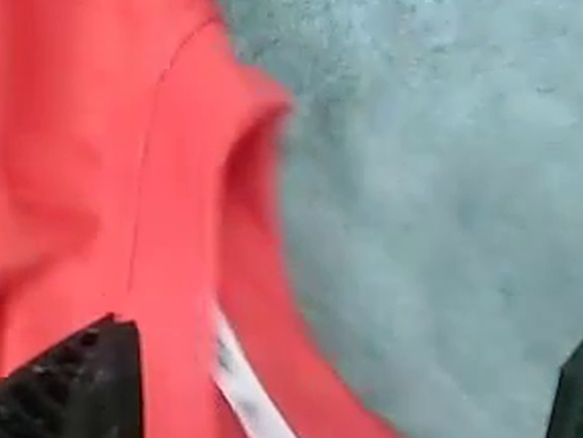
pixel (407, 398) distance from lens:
208 mm
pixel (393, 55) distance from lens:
187 mm
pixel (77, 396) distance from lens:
113 mm
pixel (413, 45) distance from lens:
187 mm
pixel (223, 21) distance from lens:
184 mm
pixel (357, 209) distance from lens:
196 mm
